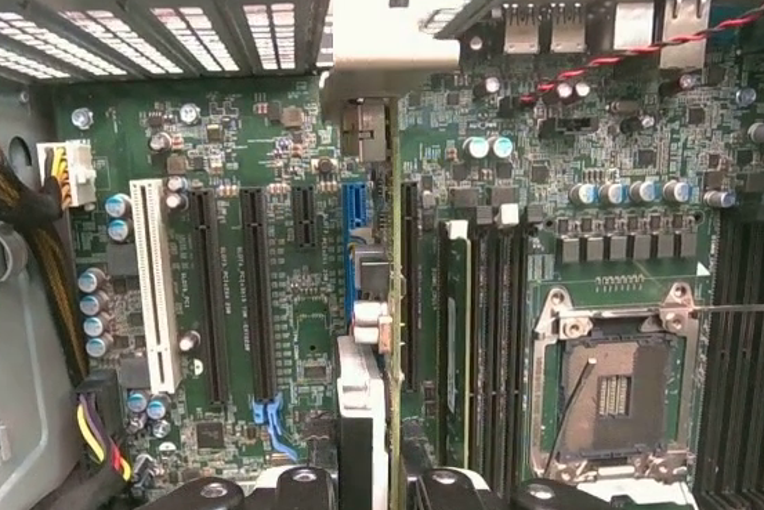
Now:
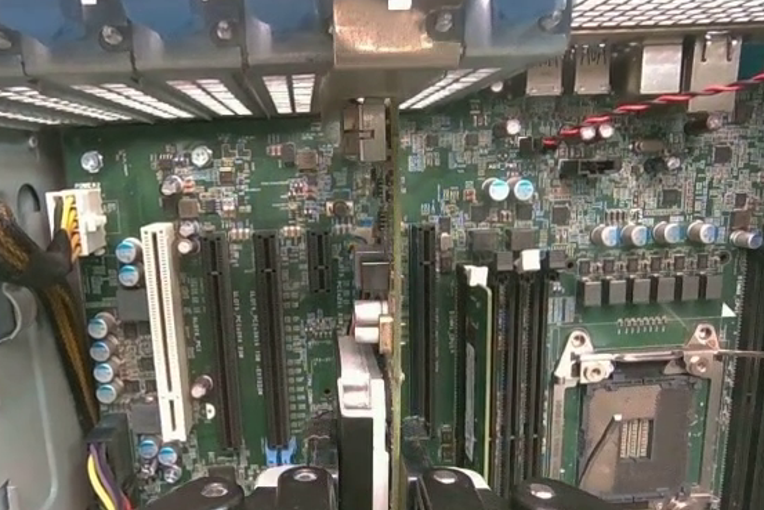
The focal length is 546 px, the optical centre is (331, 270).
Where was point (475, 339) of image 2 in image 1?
[456, 292]
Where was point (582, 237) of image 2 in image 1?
[560, 195]
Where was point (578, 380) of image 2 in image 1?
[557, 337]
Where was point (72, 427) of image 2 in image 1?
[62, 378]
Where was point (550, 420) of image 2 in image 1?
[531, 377]
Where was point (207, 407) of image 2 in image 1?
[195, 362]
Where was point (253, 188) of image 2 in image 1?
[240, 146]
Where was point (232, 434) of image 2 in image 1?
[219, 388]
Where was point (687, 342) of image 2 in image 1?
[663, 300]
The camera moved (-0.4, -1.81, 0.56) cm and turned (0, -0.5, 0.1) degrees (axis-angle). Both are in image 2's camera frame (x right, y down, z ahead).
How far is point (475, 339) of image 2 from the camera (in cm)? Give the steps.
Match in image 1: (456, 292)
Lens distortion: small
Corrected for the turn = (456, 292) rotated by (0, 0.5, -0.1) degrees = (461, 292)
Disparity in y = 292 - 339 = -47 px
Pixels from centre = 292 - 270 = 22 px
Depth = (focal length × move down - pixels from centre × move ahead) / disparity = (546 × (-1.81) - 22 × 0.56) / (-47) = (-988.26 - 12.32) / (-47) = -1000.58 / (-47) = 21.3 cm
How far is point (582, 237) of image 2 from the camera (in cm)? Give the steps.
Match in image 1: (560, 195)
Lens distortion: small
Corrected for the turn = (560, 195) rotated by (0, 0.5, -0.1) degrees = (565, 194)
Disparity in y = 194 - 237 = -43 px
Pixels from centre = 194 - 270 = -76 px
Depth = (focal length × move down - pixels from centre × move ahead) / disparity = (546 × (-1.81) - (-76) × 0.56) / (-43) = (-988.26 - (-42.56)) / (-43) = -945.7 / (-43) = 22.0 cm
